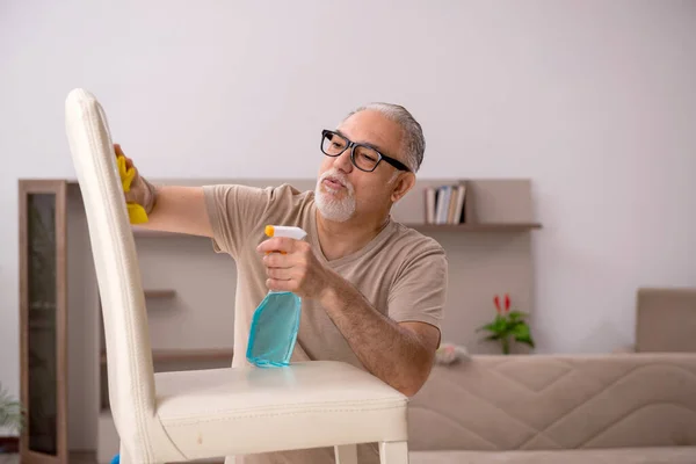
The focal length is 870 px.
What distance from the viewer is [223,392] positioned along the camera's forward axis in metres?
1.19

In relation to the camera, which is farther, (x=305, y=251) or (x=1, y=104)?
(x=1, y=104)

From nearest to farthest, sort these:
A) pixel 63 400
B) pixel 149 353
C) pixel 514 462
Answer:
pixel 149 353, pixel 514 462, pixel 63 400

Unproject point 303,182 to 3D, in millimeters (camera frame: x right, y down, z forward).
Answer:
(-251, -277, 4879)

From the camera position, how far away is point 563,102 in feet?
17.2

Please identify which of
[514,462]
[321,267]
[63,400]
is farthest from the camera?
[63,400]

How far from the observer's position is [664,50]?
5305 mm

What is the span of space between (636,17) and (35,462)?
4.27 m

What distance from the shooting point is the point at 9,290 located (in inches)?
195

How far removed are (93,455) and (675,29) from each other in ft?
14.0

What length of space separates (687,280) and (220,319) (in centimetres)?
281

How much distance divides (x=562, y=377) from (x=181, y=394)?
2529 mm

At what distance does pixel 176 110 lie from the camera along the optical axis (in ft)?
16.5

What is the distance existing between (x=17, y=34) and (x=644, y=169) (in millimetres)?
3786

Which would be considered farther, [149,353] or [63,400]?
[63,400]

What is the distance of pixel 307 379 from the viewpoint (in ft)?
4.19

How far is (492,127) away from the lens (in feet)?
16.9

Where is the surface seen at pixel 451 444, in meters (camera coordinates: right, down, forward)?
(0.40, 0.82, 3.36)

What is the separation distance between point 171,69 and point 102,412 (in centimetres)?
198

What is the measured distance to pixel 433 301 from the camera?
5.70 ft

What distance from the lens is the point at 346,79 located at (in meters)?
5.09

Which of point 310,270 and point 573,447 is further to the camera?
point 573,447

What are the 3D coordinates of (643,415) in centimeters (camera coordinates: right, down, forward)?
(118, 73, 347)
